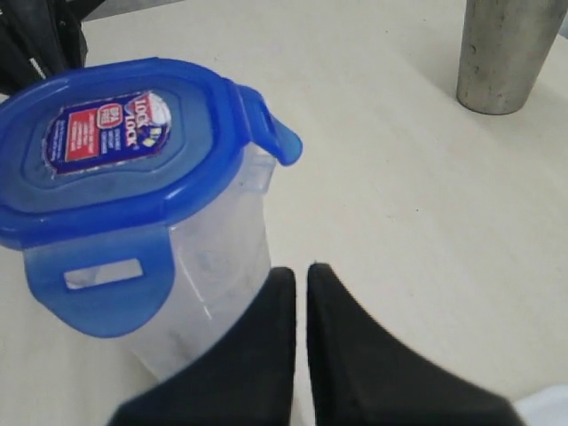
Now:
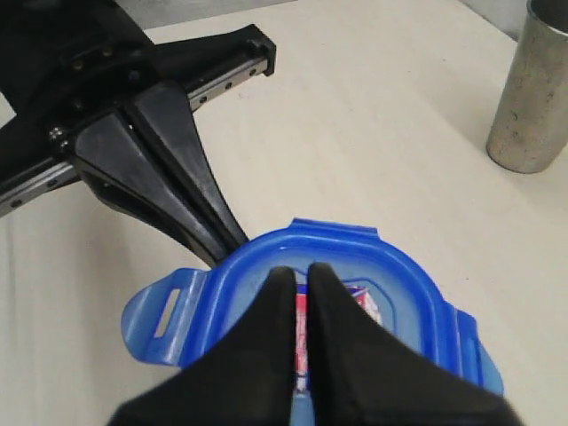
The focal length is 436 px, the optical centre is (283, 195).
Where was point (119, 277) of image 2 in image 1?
hidden
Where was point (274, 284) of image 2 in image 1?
on the gripper
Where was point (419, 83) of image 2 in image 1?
[396, 42]
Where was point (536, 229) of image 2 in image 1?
[501, 165]
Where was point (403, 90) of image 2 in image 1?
[379, 49]
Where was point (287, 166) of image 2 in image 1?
hidden
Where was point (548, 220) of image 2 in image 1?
[516, 156]
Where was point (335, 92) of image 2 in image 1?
[310, 55]
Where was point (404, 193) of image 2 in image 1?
[365, 139]
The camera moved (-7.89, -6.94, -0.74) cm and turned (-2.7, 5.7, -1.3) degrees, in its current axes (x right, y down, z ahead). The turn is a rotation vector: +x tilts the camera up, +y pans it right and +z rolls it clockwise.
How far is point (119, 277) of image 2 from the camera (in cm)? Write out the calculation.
Match in image 1: hidden, so can't triangulate
Depth by eye ≈ 36.5 cm
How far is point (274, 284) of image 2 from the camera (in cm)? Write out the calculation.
Match in image 1: it moves with the camera, so can't triangulate
Depth by eye ≈ 10.1 cm
